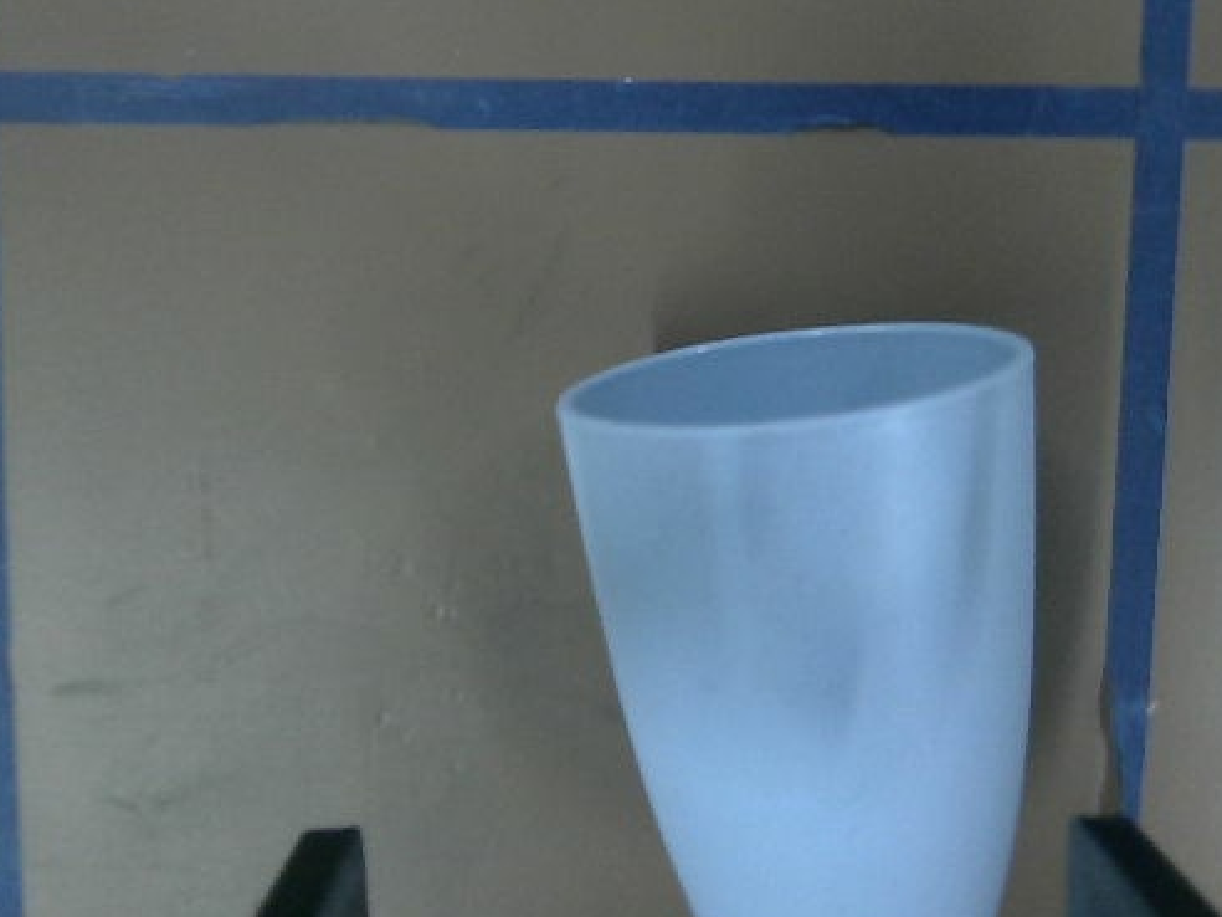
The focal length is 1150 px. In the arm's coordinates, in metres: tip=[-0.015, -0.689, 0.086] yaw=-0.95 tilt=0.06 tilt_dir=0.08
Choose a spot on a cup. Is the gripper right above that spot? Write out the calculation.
Cup: at (818, 679)
Where the gripper would land: (696, 789)
Offset right in the picture ≈ 0.017 m
Offset up in the picture ≈ 0.021 m
Picture right, in the arm's axes = (cos(yaw), sin(yaw)) = (cos(-0.95), sin(-0.95)) = (0.582, -0.813)
Picture up, in the arm's axes = (-sin(yaw), cos(yaw)) = (0.813, 0.582)
Move = offset right × picture right + offset up × picture up = 0.017 × (0.582, -0.813) + 0.021 × (0.813, 0.582) = (0.027, -0.002) m
Target = tip + move = (-0.015, -0.689) + (0.027, -0.002) = (0.012, -0.691) m
Distance to move = √(0.027² + (-0.002)²) = 0.027 m
Lined up (within 0.02 m)? 0.027 ≥ 0.02, so no
